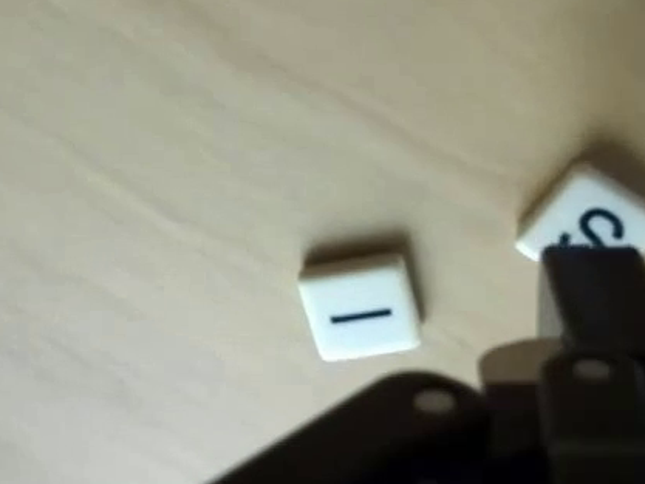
How far away does the surface at (70, 163) sit from the point where this was shot in millimeters? Just the number.
189
what's the real distance the surface at (333, 348) to the surface at (461, 308)
Give it in millimeters. Just the number.
23
Can you tell how far the surface at (440, 296) is from the camera in millimeters? Just the number.
197
Where along the depth axis is the surface at (333, 348), counting from the camera in millimeters? Just the number.
199
How far does the camera sit from the surface at (461, 308) in millimeters? Just the number.
198
I want to know how far the surface at (291, 393) is from the camera. Give it in millimeters. Just the number.
213
